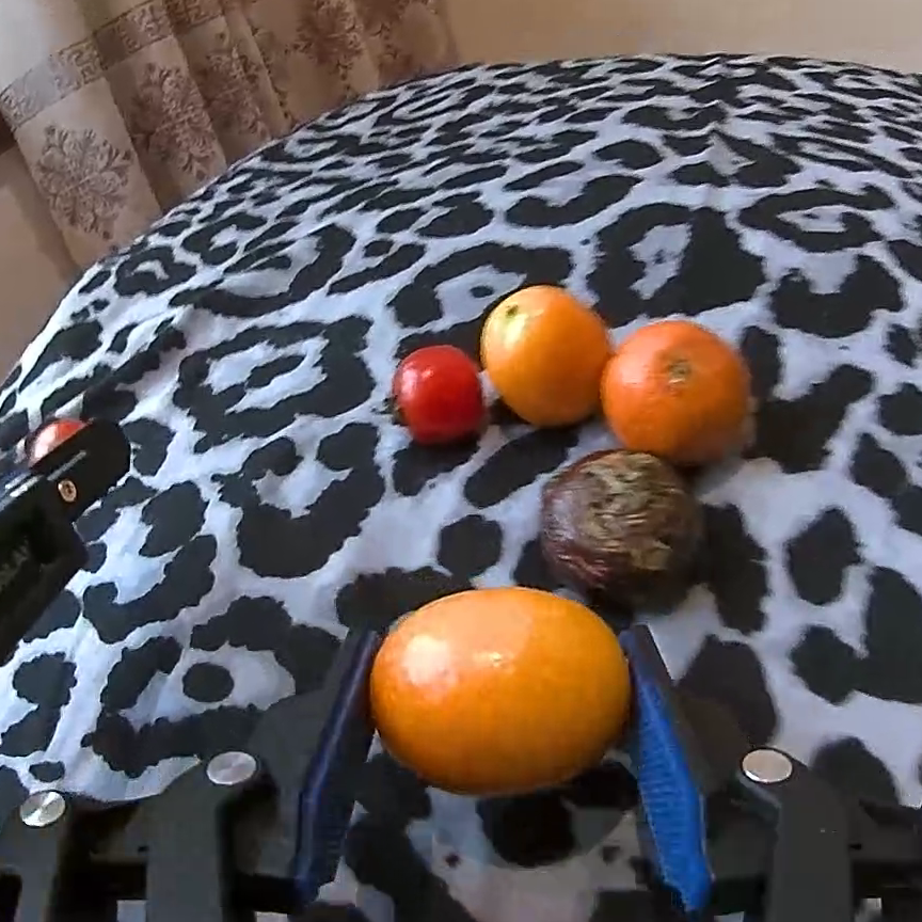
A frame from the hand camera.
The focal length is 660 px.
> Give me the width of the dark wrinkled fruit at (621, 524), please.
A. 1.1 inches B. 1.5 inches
B
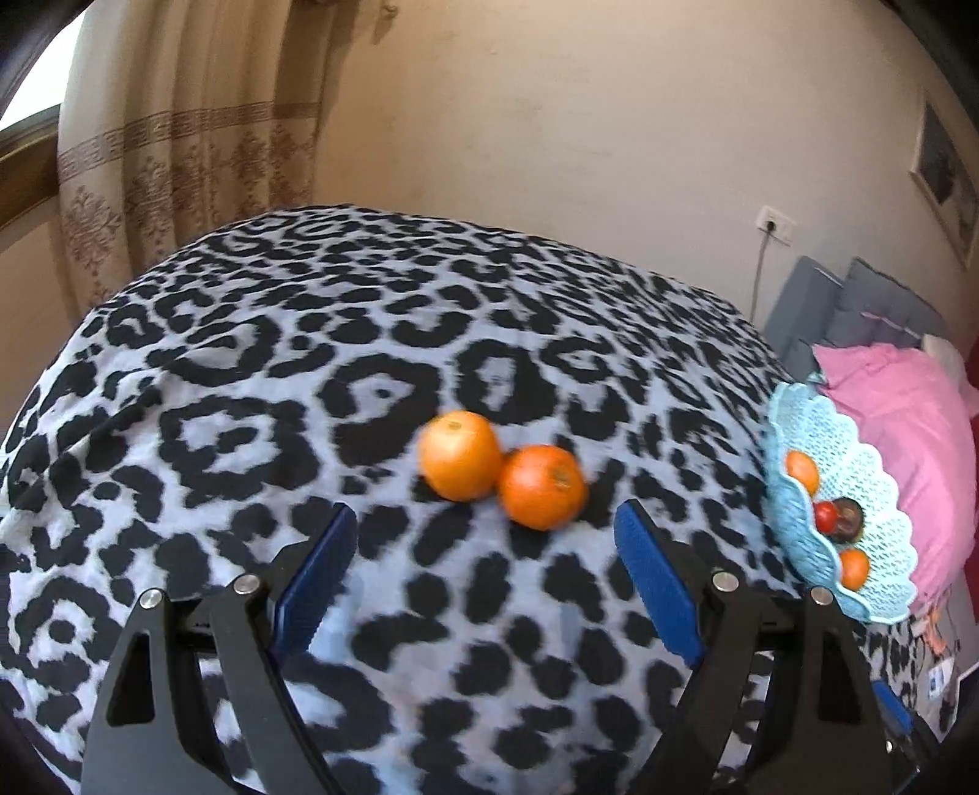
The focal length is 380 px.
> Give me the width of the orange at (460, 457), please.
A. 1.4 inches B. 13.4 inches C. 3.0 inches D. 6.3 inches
A
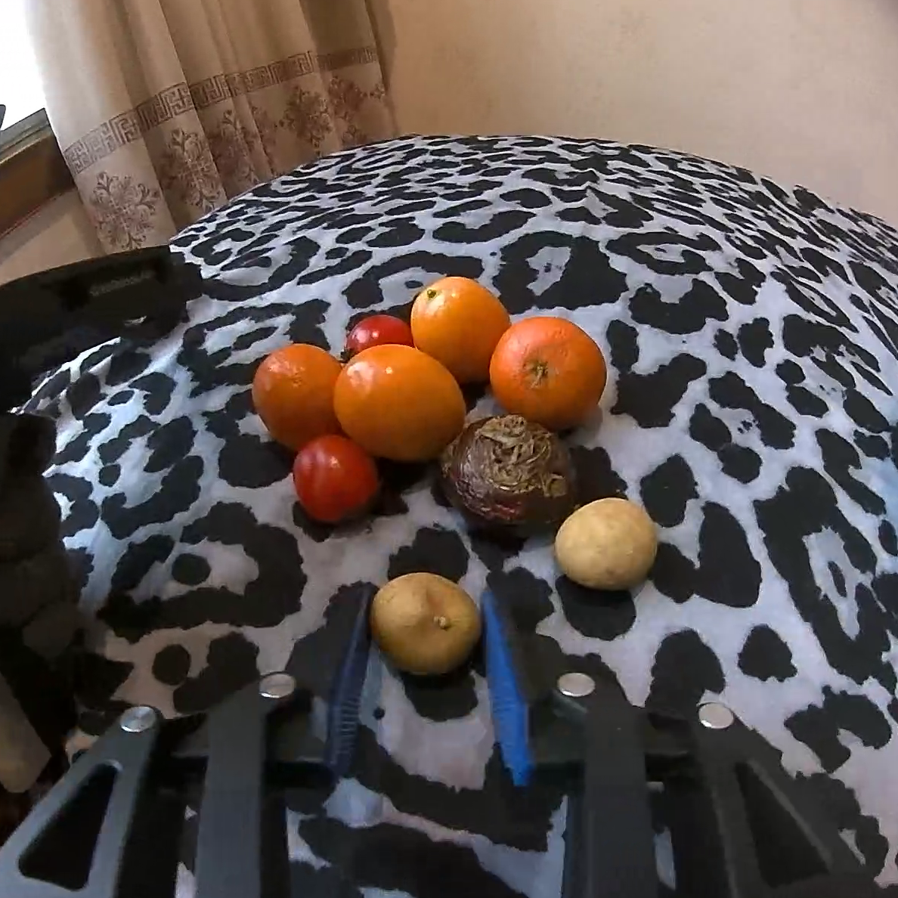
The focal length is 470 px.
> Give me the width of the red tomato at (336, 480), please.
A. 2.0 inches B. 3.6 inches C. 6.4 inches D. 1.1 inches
D
